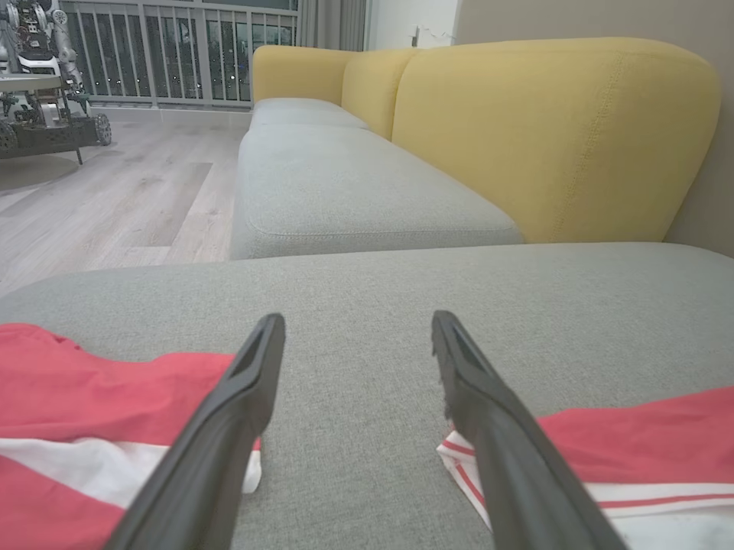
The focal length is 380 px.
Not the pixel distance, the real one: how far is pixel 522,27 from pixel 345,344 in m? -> 1.426
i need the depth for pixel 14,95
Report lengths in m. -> 2.125
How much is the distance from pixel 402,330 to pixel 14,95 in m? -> 3.083
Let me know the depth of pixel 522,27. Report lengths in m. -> 1.260
